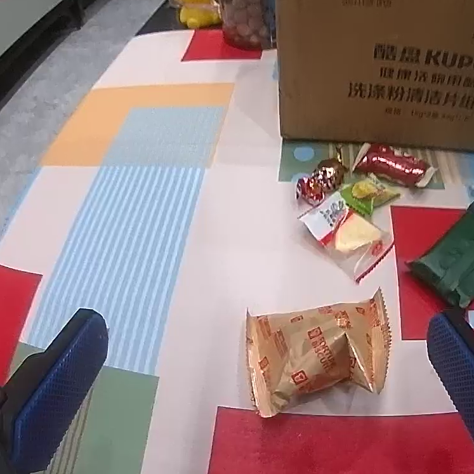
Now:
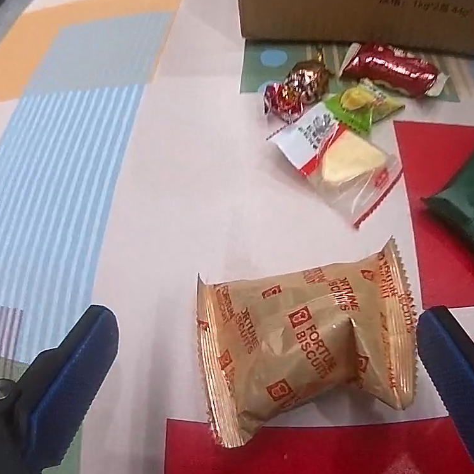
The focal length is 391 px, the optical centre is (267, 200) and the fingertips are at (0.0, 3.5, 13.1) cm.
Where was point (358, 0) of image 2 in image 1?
[369, 111]
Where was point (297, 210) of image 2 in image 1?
[316, 269]
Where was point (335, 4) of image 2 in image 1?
[352, 114]
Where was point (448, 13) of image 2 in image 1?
[438, 119]
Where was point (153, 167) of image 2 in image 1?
[213, 233]
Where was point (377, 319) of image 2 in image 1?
[364, 338]
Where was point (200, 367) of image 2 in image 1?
[246, 368]
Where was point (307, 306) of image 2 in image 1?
[319, 327]
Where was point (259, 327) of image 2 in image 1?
[288, 340]
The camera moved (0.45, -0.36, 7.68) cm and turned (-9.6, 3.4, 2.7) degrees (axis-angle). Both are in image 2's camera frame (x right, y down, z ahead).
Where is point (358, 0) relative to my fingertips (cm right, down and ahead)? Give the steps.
Same point in image 1: (369, 111)
Lens distortion: too large to triangulate
Estimated depth ≈ 20.1 cm
Right of the camera ≈ 5.3 cm
Down from the camera ≈ -11.6 cm
From the fingertips = (right, down, depth) − fingertips = (5.3, -11.6, 20.1) − (0.0, 3.5, 13.1) = (5.3, -15.1, 7.0) cm
Between the fingers? no
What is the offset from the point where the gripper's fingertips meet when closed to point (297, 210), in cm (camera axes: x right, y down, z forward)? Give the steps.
Same point in image 1: (316, 269)
Lens distortion: small
With the camera's turn undone = (316, 269) rotated by (9.6, -3.4, -2.7) degrees = (294, 201)
Parallax in y = 201 − 210 = -9 px, too small to triangulate
Estimated depth ≈ 17.7 cm
Right of the camera = (x − centre x) × depth / focal length = (297 − 267) × 17.7 / 391 = 1.4 cm
Down from the camera = (y − centre y) × depth / focal length = (210 − 200) × 17.7 / 391 = 0.5 cm
From the fingertips = (right, down, depth) − fingertips = (1.4, 0.5, 17.7) − (0.0, 3.5, 13.1) = (1.4, -3.0, 4.6) cm
Between the fingers? no
